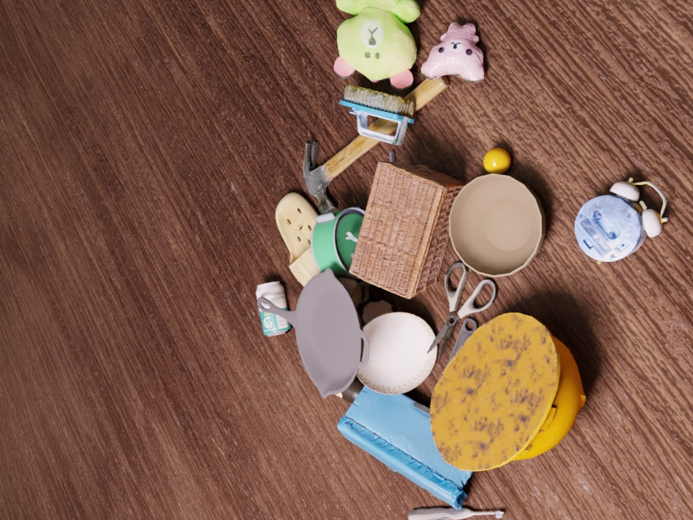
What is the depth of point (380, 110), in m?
1.133
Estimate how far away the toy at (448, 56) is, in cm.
108.9
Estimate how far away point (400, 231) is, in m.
1.067
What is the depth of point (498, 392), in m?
0.957
